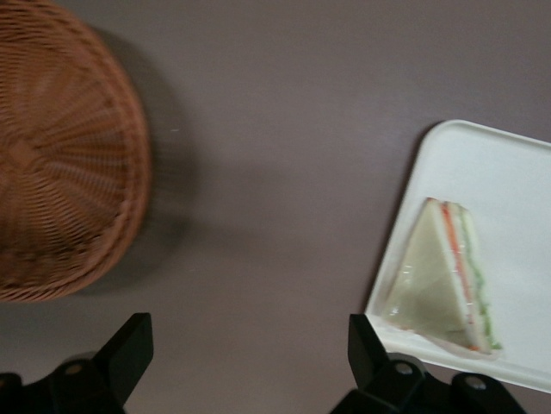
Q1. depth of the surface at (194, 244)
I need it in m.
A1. About 0.374 m.

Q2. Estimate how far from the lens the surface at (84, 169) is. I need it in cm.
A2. Its depth is about 34.7 cm.

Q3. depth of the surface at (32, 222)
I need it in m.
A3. I'd say 0.361 m.

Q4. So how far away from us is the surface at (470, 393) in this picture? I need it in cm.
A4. 9.1 cm.

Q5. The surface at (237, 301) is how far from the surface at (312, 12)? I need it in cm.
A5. Around 31.5 cm, point to point.

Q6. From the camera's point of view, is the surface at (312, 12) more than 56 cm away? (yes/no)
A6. No

